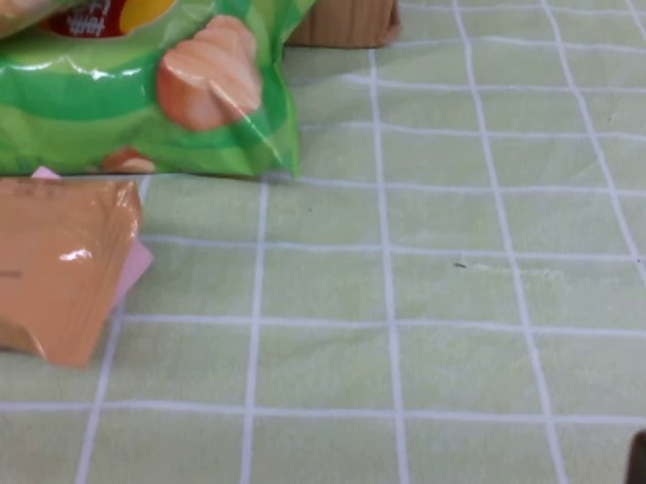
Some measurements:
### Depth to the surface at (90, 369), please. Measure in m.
0.314 m

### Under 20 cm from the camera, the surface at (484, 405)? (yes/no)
No

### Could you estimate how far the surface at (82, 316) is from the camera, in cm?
27.5 cm

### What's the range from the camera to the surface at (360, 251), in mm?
365 mm

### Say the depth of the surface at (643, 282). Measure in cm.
35.9 cm

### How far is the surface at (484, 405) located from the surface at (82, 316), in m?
0.131 m

